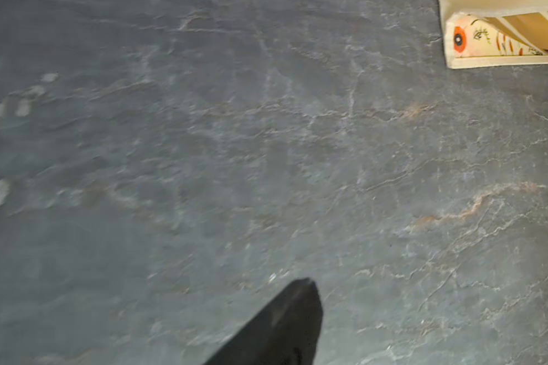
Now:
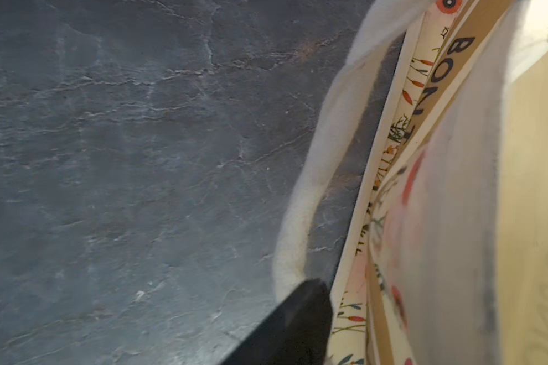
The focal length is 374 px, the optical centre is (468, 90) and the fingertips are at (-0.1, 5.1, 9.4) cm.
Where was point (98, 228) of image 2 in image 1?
[259, 216]
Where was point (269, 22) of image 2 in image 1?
[392, 87]
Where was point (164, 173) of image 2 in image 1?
[307, 184]
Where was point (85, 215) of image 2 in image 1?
[253, 204]
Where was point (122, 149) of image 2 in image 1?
[286, 160]
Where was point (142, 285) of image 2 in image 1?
[275, 270]
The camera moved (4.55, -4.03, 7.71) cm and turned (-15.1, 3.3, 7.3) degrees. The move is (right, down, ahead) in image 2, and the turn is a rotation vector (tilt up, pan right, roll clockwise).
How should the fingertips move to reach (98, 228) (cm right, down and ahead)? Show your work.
Match in image 1: (259, 216)
Lens distortion: small
Without the rotation = (259, 216) rotated by (15.1, -3.3, -7.3) degrees = (255, 141)
Shift in x = 255 - 98 = 157 px
Pixels from centre = 255 - 468 = -213 px
Depth = (focal length * move right - pixels from centre * move ahead) / shift = (374 * 4.55 - (-213) * 7.71) / 157 = (1701.7 - (-1642.23)) / 157 = 3343.93 / 157 = 21.3 cm
Right of the camera ≈ -21.2 cm
Down from the camera ≈ 7.4 cm
From the fingertips = (right, down, depth) - fingertips = (-21.2, 7.4, 21.3) - (-0.1, 5.1, 9.4) = (-21.1, 2.3, 11.9) cm
Between the fingers? no
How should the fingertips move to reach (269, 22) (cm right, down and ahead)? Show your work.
Match in image 1: (392, 87)
Lens distortion: small
Without the rotation = (392, 87) rotated by (15.1, -3.3, -7.3) degrees = (360, -3)
Shift in x = 360 - 269 = 91 px
Pixels from centre = 360 - 468 = -108 px
Depth = (focal length * move right - pixels from centre * move ahead) / shift = (374 * 4.55 - (-108) * 7.71) / 91 = (1701.7 - (-832.68)) / 91 = 2534.38 / 91 = 27.9 cm
Right of the camera ≈ -15.0 cm
Down from the camera ≈ -4.7 cm
From the fingertips = (right, down, depth) - fingertips = (-15.0, -4.7, 27.9) - (-0.1, 5.1, 9.4) = (-14.9, -9.8, 18.5) cm
Between the fingers? no
